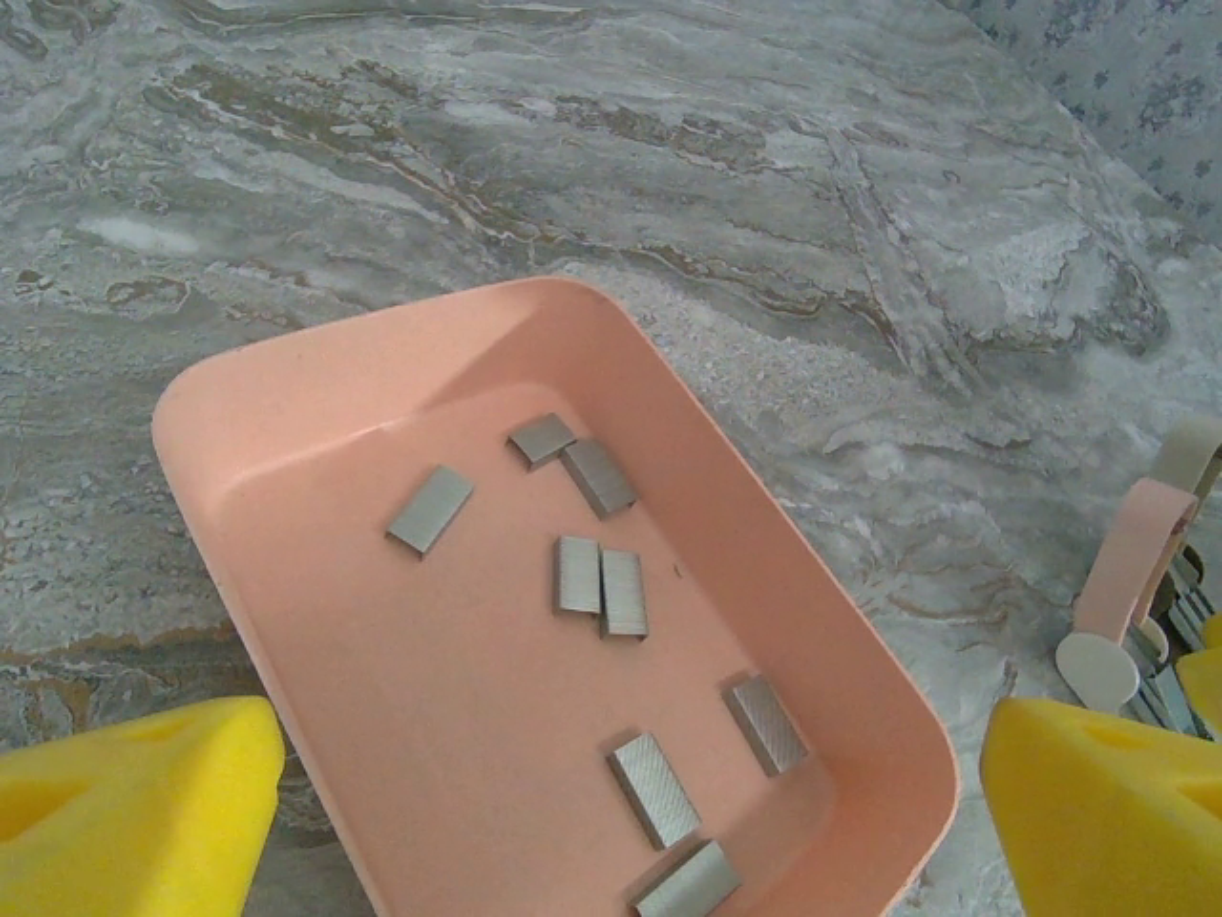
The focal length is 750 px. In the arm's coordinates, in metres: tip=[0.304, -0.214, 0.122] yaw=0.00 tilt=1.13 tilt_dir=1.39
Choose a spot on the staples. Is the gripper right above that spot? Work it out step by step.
Staples: pixel (625, 595)
Going straight down, the gripper lands at: (479, 870)
Error right in the picture: about 0.033 m
Error up in the picture: about 0.073 m
Picture right, in the arm's axes = (cos(yaw), sin(yaw)) = (cos(0.00), sin(0.00)) = (1.000, 0.000)
Picture up, in the arm's axes = (-sin(yaw), cos(yaw)) = (0.000, 1.000)
Move = error right * picture right + error up * picture up = 0.033 * (1.000, 0.000) + 0.073 * (0.000, 1.000) = (0.033, 0.073) m
Goal = tip + move = (0.304, -0.214) + (0.033, 0.073) = (0.337, -0.141) m
Distance to move = sqrt(0.033^2 + 0.073^2) = 0.080 m
Lined up (within 0.02 m)? 0.080 >= 0.02, so no
